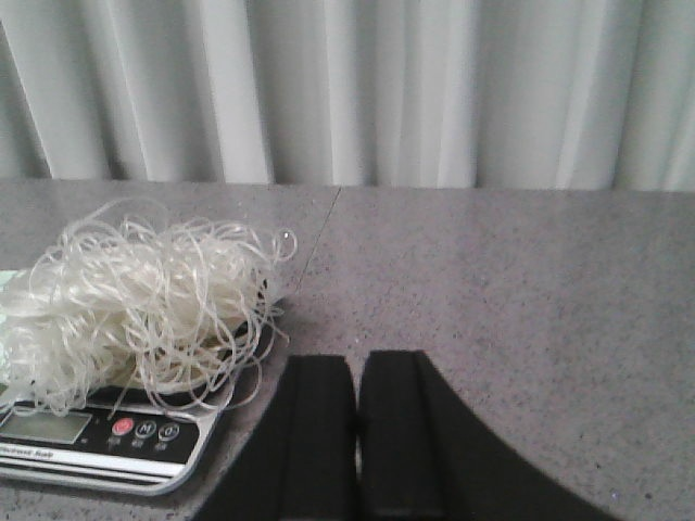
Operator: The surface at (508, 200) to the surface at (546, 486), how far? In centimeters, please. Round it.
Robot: It's about 60 cm.
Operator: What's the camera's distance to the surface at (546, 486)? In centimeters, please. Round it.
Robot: Approximately 7 cm.
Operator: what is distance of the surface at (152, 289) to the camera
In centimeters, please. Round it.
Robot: About 32 cm from the camera.
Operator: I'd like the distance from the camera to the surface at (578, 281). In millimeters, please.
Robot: 474 mm from the camera.
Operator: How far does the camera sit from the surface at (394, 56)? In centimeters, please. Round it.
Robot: The surface at (394, 56) sits about 63 cm away.
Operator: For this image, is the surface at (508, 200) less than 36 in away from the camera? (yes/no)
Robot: yes
